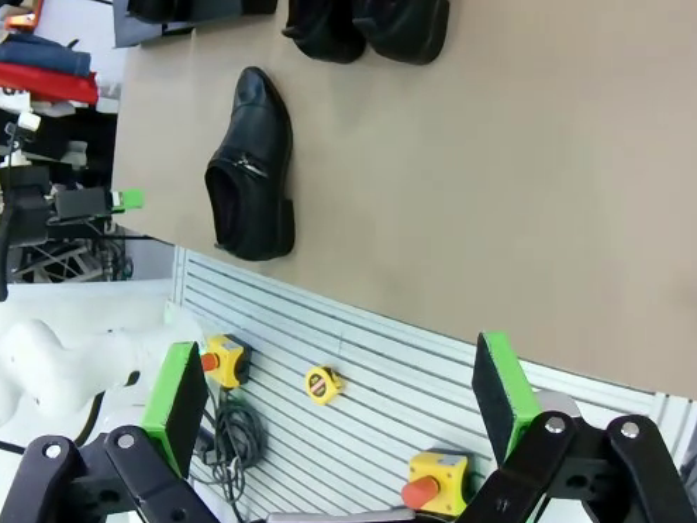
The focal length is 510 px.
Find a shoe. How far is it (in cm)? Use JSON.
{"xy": [248, 169], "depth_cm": 63.4}
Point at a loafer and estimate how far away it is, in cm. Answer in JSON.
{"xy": [320, 16], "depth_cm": 54.7}
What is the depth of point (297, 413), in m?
0.86
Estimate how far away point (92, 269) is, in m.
3.36
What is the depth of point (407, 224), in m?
0.56
